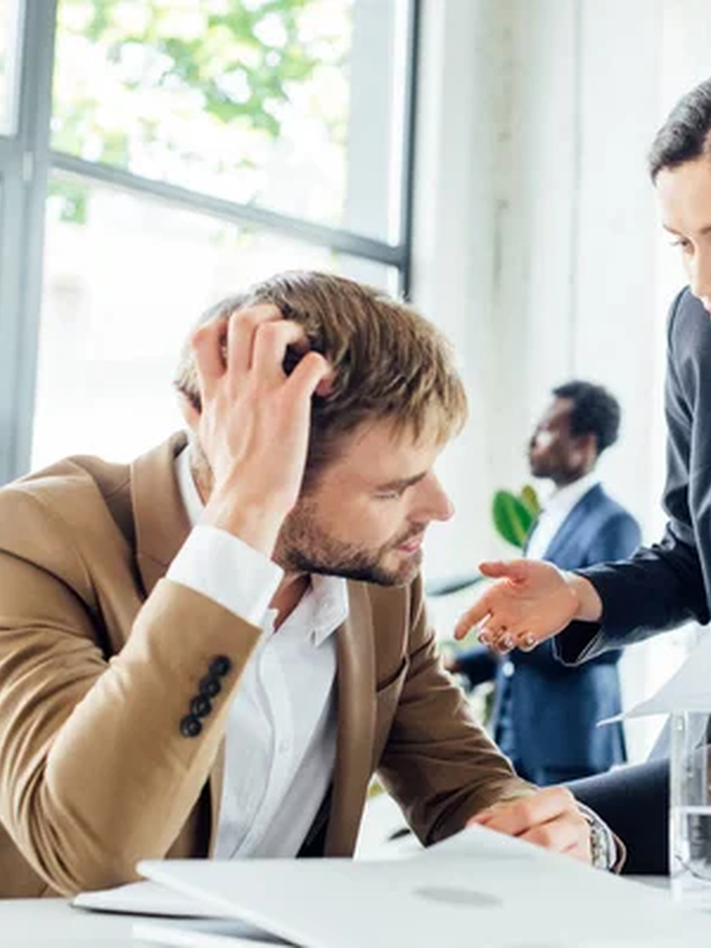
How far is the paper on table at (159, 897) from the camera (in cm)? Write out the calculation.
Opposite edges: (71, 903), (225, 913)
True size ≈ 9.0 cm
Apparent size = sqrt((225 - 71)^2 + (913 - 903)^2) = 154 px
Focal length ≈ 1640 px
Distance = focal length * true size / apparent size = 1640 * 9.0 / 154 = 95.8 cm
